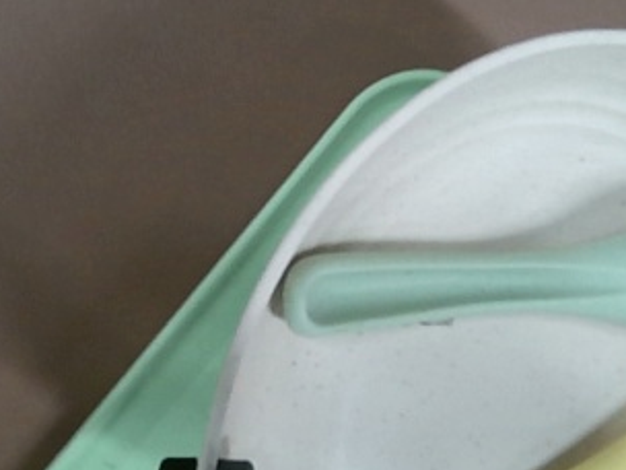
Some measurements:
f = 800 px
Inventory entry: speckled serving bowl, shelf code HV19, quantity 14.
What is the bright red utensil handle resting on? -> The handle is pale green, not red; it rests in a white dish.
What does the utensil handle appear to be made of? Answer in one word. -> Plastic
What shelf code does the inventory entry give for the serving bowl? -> The serving bowl's shelf code is HV19.
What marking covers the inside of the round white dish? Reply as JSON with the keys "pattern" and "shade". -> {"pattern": "small scattered specks", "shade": "grey"}
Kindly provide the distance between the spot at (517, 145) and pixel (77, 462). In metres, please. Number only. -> 0.199
